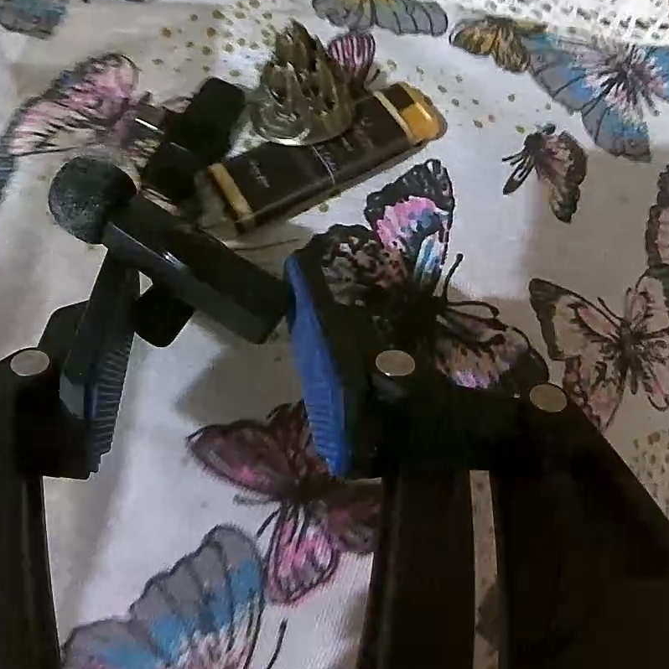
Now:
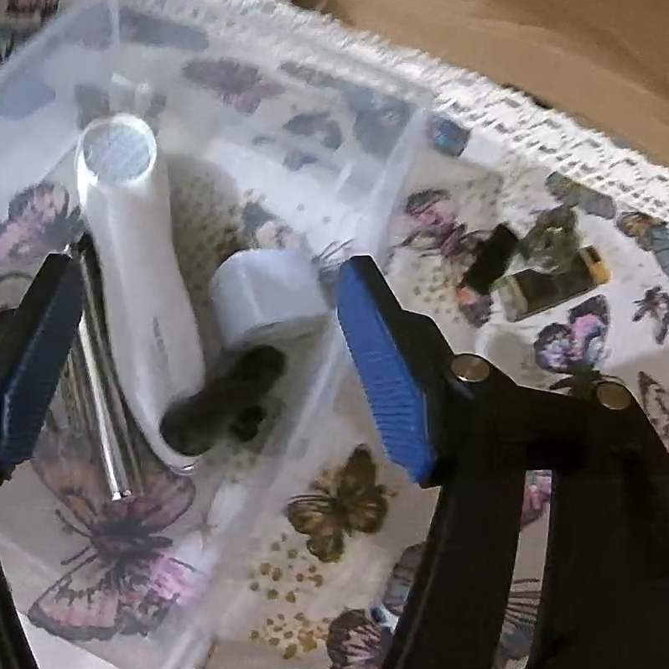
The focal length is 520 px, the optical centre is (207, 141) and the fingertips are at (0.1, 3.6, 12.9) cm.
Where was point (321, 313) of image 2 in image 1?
out of view
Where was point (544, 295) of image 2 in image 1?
[287, 183]
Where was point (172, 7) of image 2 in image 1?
out of view
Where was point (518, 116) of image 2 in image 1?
out of view
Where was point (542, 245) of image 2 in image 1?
[272, 98]
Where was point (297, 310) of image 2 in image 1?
out of view
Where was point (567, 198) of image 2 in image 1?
[355, 17]
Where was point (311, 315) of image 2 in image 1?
out of view
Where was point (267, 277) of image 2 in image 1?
out of view
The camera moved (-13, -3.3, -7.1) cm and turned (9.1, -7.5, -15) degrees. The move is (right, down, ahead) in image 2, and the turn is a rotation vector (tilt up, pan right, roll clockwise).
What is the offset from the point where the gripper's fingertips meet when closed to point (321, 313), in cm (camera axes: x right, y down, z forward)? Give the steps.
Match in image 1: out of view, so can't triangulate
Depth by eye: about 18.1 cm
Right of the camera: about 4.2 cm
Down from the camera: about 6.4 cm
Offset = (right, down, depth) - fingertips = (4.2, 6.4, 18.1) - (0.1, 3.6, 12.9) = (4.1, 2.8, 5.2) cm
Between the fingers? no
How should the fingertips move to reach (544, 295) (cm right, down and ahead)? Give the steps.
Match in image 1: (287, 183)
Lens distortion: too large to triangulate
Depth by eye: about 20.8 cm
Right of the camera: about 16.6 cm
Down from the camera: about 7.6 cm
Offset = (right, down, depth) - fingertips = (16.6, 7.6, 20.8) - (0.1, 3.6, 12.9) = (16.5, 4.0, 7.9) cm
Between the fingers? no
